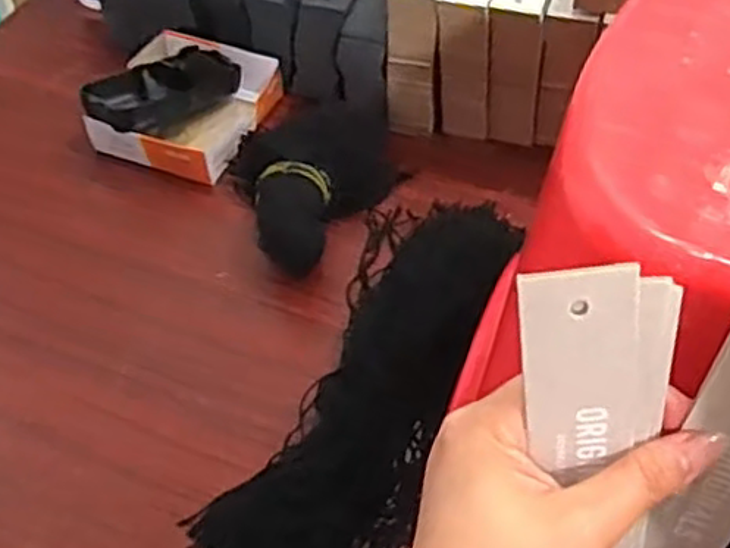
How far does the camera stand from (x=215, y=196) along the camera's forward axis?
63.0 cm

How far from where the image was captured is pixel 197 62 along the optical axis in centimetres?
66.0

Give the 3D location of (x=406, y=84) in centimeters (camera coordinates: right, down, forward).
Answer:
(2.9, -12.8, 64.1)

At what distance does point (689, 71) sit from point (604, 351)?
0.145 m

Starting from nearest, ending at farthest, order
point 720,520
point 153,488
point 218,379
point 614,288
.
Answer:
point 614,288 → point 720,520 → point 153,488 → point 218,379

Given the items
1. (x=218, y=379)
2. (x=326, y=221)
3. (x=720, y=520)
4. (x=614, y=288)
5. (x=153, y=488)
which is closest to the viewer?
(x=614, y=288)

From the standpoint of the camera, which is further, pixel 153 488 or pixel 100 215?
pixel 100 215

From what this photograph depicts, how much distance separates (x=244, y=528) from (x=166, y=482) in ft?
0.203

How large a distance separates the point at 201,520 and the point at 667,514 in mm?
261

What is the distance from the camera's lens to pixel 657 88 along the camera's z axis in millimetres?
327

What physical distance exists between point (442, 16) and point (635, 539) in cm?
39.8

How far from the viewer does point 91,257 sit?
61.5 centimetres

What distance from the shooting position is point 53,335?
0.570 metres

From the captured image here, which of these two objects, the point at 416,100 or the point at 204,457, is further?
the point at 416,100

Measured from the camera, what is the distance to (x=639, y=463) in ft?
0.815

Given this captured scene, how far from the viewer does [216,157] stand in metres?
0.629

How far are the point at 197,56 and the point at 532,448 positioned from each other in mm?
483

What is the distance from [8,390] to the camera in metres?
0.545

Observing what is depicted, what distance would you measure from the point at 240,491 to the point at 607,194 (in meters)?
0.259

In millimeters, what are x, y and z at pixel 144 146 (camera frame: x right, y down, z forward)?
(-150, -84, 631)

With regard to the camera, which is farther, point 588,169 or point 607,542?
point 588,169

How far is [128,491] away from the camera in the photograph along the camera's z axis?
18.79 inches

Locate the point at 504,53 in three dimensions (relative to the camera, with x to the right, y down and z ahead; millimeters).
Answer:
(91, -140, 597)
